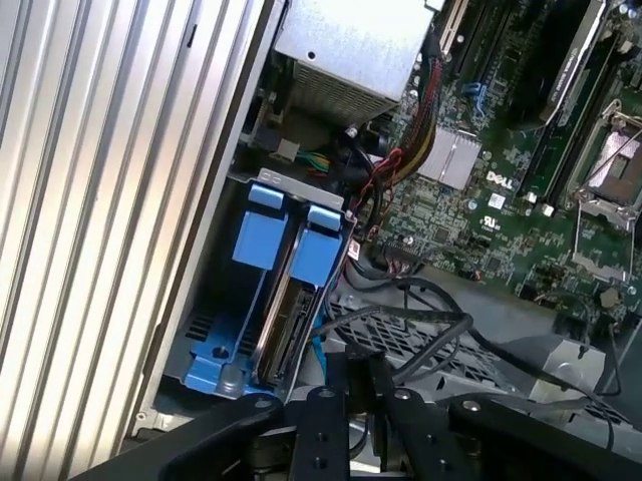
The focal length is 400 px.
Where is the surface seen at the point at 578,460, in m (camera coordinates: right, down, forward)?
(0.051, 0.042, 0.077)

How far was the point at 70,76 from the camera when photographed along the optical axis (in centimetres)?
30.9

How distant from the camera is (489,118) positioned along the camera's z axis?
13.17 inches

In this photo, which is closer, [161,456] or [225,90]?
[161,456]

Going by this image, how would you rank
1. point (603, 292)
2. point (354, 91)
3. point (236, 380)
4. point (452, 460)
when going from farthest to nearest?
point (603, 292) > point (236, 380) > point (354, 91) > point (452, 460)

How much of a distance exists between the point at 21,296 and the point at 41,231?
2.33 inches

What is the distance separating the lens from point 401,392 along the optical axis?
110 mm

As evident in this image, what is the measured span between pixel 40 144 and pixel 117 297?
138 millimetres

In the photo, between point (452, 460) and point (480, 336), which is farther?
point (480, 336)

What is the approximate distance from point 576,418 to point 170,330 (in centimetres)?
31.4

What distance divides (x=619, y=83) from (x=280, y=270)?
34.2cm

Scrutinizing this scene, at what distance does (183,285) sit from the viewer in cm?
18.8

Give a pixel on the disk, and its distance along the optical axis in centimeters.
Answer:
[283,326], 21.4 centimeters

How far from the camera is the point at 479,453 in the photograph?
0.309 ft

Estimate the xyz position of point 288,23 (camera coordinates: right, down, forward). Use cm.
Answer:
(-1.4, -9.7, 17.1)

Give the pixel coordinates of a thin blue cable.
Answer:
[319, 356]

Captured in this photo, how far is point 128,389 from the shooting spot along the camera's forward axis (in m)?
0.360

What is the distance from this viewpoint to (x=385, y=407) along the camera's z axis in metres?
0.106

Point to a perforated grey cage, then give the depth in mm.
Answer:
(401, 337), 335 mm

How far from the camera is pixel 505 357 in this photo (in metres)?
0.322
